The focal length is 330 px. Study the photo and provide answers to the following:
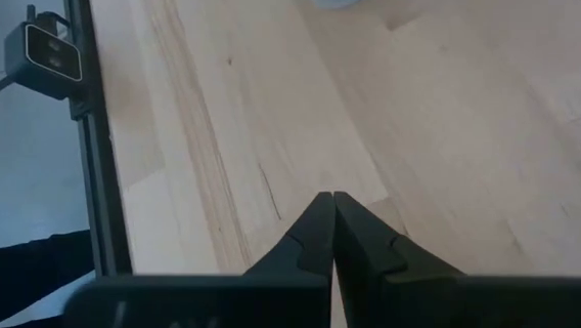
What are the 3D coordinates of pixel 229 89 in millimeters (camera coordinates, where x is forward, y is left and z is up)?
(249, 45, 55)

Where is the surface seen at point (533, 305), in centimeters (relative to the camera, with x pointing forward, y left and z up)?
(3.5, -2.6, -1.5)

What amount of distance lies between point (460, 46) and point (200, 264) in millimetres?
213

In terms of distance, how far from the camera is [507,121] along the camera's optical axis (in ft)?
0.573

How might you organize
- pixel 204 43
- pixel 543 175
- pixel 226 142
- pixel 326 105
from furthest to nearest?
pixel 204 43 → pixel 226 142 → pixel 326 105 → pixel 543 175

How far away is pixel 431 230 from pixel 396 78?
9.3 cm

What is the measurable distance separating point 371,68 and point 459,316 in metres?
0.193

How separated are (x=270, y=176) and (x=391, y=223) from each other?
81mm

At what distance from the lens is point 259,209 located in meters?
0.217

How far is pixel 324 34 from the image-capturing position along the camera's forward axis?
23.1 cm

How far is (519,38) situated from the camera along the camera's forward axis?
0.182 m

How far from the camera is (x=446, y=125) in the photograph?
0.186 meters

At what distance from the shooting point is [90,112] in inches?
11.56

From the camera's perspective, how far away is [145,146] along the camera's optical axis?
26.6 centimetres

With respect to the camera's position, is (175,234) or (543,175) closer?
(543,175)

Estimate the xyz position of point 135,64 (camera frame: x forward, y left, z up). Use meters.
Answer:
(0.294, 0.136, 0.088)

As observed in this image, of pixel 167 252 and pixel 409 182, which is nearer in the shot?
pixel 409 182

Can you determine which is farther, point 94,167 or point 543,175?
point 94,167

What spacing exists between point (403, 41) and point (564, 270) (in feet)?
0.494

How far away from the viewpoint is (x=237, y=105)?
0.243m

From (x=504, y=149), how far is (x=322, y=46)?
0.428 ft

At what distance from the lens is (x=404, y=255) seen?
6.6 centimetres

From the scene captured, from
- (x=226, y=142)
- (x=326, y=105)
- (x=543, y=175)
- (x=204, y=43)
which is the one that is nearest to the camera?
(x=543, y=175)
